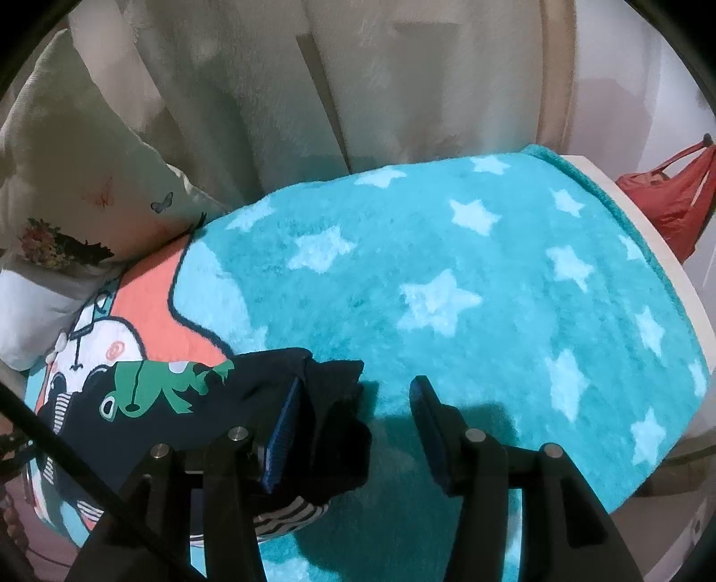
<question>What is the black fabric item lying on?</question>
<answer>A teal blanket with pale stars</answer>
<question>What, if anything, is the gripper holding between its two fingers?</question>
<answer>Nothing; its fingers are open</answer>
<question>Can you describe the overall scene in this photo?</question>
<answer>A teal blanket with pale stars and a cartoon design covers a surface next to light curtains, with pale pillows at the left. A black fabric item with a green animal design lies on the blanket near some striped fabric. A red bag-like item hangs at the right, and two dark gripper fingers reach in from the bottom.</answer>
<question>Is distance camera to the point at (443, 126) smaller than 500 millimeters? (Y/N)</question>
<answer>Y.</answer>
